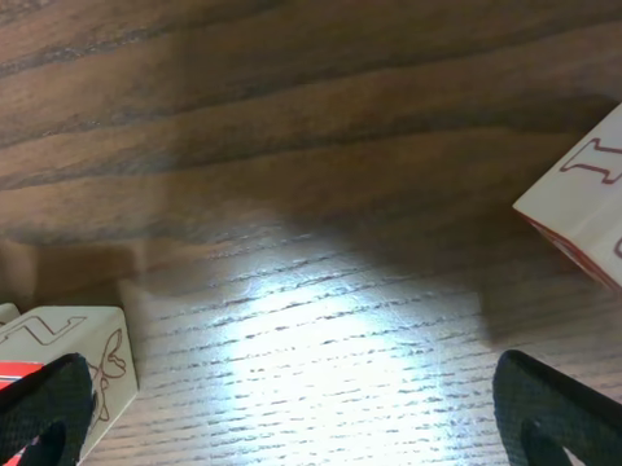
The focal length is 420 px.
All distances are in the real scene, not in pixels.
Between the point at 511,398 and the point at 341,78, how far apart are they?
7.9 centimetres

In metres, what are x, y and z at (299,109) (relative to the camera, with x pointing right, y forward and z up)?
(-0.003, 0.098, 0.029)

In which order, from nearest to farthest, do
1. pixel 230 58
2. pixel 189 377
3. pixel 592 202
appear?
pixel 592 202
pixel 230 58
pixel 189 377

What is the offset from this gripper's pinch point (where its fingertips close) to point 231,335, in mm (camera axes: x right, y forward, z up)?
(-16, 21, 6)

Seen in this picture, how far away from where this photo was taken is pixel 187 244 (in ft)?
0.361

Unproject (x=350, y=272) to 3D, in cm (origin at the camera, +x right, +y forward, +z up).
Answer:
(1.0, 10.7, -1.0)

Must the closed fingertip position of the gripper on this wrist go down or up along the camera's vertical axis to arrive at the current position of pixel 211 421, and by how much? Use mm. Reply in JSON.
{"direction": "down", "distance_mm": 22}

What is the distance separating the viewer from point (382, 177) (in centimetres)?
10.0

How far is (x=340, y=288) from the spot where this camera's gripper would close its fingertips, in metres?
0.028

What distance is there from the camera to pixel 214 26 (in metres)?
0.096

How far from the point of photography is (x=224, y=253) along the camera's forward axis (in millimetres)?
109

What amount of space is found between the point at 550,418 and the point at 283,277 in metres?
0.063

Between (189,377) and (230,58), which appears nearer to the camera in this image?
(230,58)

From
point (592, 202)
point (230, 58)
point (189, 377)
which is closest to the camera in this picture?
point (592, 202)

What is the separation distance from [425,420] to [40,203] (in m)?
0.121

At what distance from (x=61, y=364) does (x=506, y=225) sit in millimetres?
102

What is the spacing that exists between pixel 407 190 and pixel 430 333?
0.037 meters

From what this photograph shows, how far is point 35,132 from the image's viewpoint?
0.107 m

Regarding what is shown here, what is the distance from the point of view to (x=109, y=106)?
0.103m

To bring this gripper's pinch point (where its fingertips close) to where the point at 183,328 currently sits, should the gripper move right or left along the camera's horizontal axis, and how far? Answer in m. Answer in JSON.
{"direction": "left", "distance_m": 0.030}

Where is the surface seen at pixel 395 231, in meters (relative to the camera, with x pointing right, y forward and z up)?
(0.020, 0.103, 0.000)

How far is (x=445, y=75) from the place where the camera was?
0.093 meters

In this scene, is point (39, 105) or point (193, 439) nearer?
point (39, 105)

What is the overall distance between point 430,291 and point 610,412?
4.3 centimetres

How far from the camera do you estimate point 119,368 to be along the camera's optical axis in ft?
0.377

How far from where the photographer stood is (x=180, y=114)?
0.102 m
